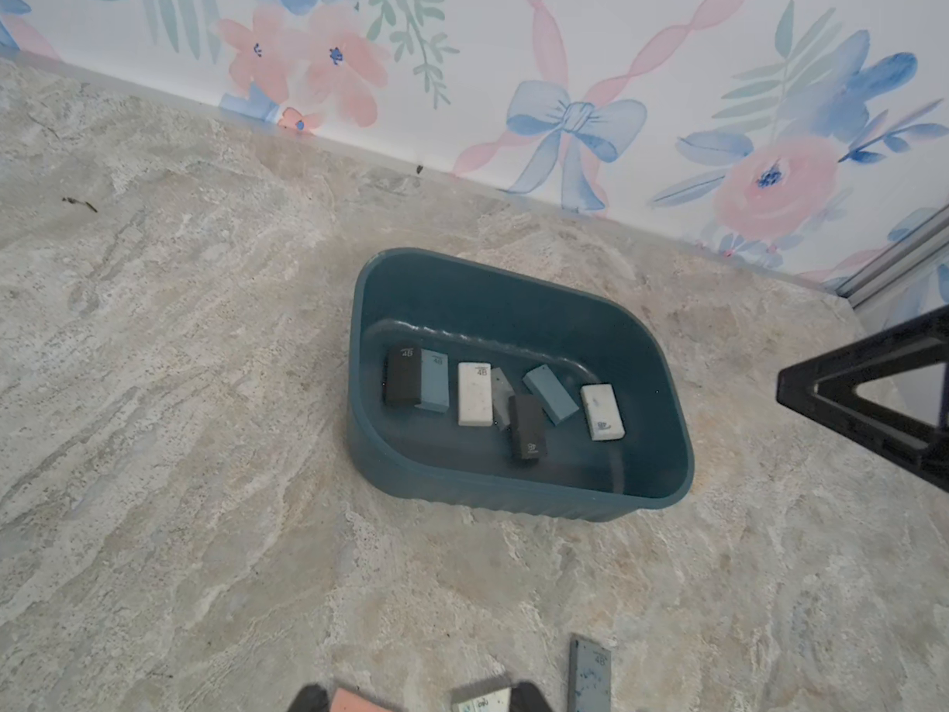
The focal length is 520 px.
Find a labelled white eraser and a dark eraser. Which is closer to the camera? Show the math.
Labelled white eraser: pixel (605, 426), depth: about 41.9 cm
Dark eraser: pixel (404, 358), depth: about 37.9 cm
Depths: 37.9 < 41.9
Answer: dark eraser
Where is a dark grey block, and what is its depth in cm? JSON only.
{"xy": [590, 665], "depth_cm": 32.4}
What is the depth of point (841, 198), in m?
0.62
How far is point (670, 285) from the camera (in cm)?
57.6
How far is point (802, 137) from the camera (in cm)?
55.6
